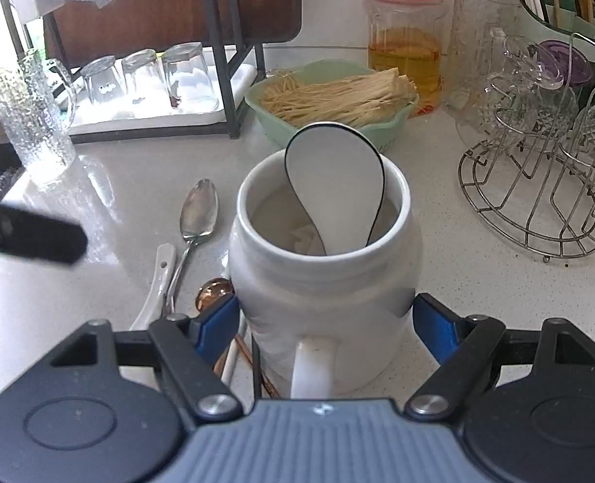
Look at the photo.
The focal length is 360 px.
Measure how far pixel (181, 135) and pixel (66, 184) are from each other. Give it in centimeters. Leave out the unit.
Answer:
15.7
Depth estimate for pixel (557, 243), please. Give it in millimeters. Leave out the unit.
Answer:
254
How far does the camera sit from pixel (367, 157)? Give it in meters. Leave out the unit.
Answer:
0.128
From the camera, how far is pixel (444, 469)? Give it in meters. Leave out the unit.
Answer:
0.041
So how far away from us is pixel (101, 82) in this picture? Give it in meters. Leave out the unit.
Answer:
0.419
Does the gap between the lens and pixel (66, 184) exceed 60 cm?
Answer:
no
